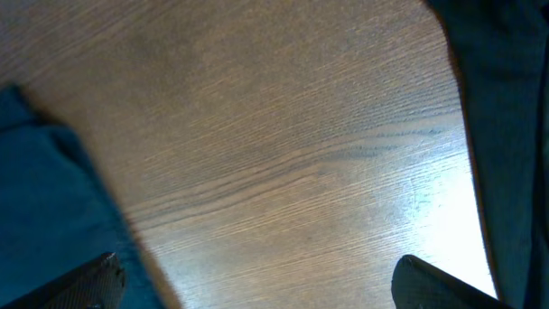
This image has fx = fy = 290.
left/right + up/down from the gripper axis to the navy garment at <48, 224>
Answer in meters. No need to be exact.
Move the gripper 0.23 m to the left and 0.12 m down.
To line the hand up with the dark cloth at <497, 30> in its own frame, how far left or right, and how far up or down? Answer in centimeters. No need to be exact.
The alignment correction needed for the dark cloth at <497, 30> in the gripper's own frame is 16 cm to the right and 7 cm up.
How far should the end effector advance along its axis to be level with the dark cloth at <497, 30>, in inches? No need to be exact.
Something like 6 in.
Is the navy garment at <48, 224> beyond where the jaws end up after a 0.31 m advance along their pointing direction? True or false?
False.
